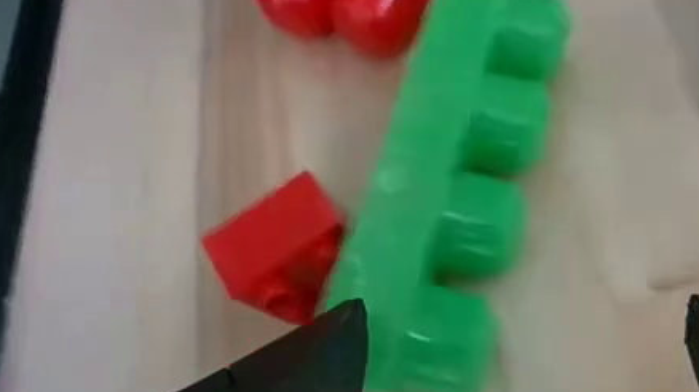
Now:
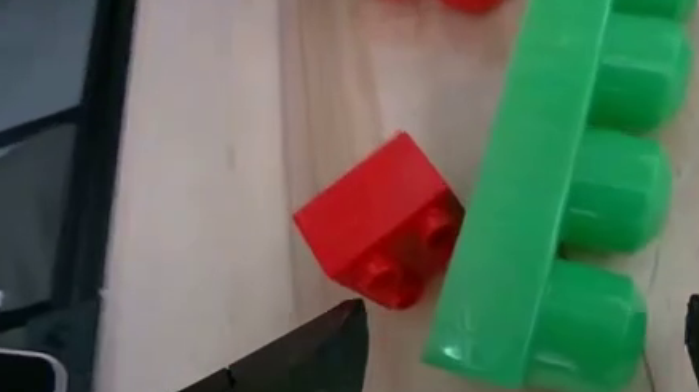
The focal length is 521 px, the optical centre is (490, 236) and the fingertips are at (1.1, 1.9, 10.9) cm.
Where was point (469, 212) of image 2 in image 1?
[352, 245]
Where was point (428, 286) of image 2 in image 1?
[317, 306]
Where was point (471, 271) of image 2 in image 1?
[358, 289]
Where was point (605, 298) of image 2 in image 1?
[465, 318]
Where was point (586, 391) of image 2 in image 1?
out of view
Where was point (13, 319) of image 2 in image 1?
out of view
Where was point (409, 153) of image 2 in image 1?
[310, 190]
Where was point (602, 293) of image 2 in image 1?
[463, 313]
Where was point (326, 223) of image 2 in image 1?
[232, 247]
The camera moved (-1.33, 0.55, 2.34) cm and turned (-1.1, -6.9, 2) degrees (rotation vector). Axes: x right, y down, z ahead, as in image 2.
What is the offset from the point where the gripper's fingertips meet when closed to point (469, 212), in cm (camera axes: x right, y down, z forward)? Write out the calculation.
Match in image 1: (352, 245)
Lens distortion: small
With the camera's turn undone = (352, 245) rotated by (1.1, 6.9, -2) degrees = (418, 239)
Parallax in x = 418 − 469 = -51 px
Pixels from centre = 418 − 490 = -72 px
Depth = (focal length × move right − pixels from centre × move ahead) / parallax = (521 × (-1.33) − (-72) × 2.34) / (-51) = (-692.93 − (-168.48)) / (-51) = -524.45 / (-51) = 10.3 cm
Right of the camera = (x − centre x) × depth / focal length = (469 − 490) × 10.3 / 521 = -0.4 cm
Down from the camera = (y − centre y) × depth / focal length = (212 − 236) × 10.3 / 521 = -0.5 cm
Offset = (right, down, depth) − fingertips = (-0.4, -0.5, 10.3) − (1.1, 1.9, 10.9) = (-1.5, -2.4, -0.6) cm
Between the fingers? no
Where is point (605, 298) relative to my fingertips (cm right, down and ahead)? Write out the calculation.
Match in image 1: (465, 318)
Lens distortion: small
With the camera's turn undone = (465, 318) rotated by (1.1, 6.9, -2) degrees = (531, 308)
Parallax in x = 531 − 605 = -74 px
Pixels from centre = 531 − 490 = 41 px
Depth = (focal length × move right − pixels from centre × move ahead) / parallax = (521 × (-1.33) − 41 × 2.34) / (-74) = (-692.93 − 95.94) / (-74) = -788.87 / (-74) = 10.7 cm
Right of the camera = (x − centre x) × depth / focal length = (605 − 490) × 10.7 / 521 = 2.4 cm
Down from the camera = (y − centre y) × depth / focal length = (298 − 236) × 10.7 / 521 = 1.3 cm
Offset = (right, down, depth) − fingertips = (2.4, 1.3, 10.7) − (1.1, 1.9, 10.9) = (1.3, -0.6, -0.2) cm
Between the fingers? yes
